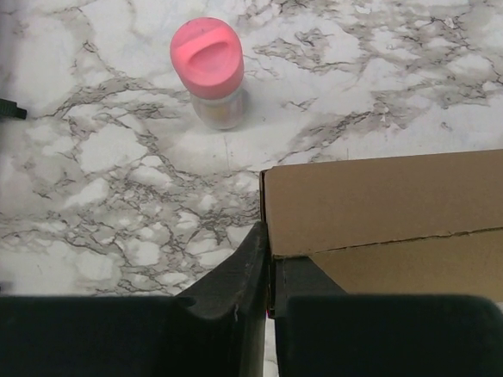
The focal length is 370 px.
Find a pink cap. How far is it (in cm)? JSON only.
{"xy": [207, 56], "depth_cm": 21.2}
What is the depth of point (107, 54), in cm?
33.4
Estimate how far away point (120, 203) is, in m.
0.33
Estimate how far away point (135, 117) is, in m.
0.33
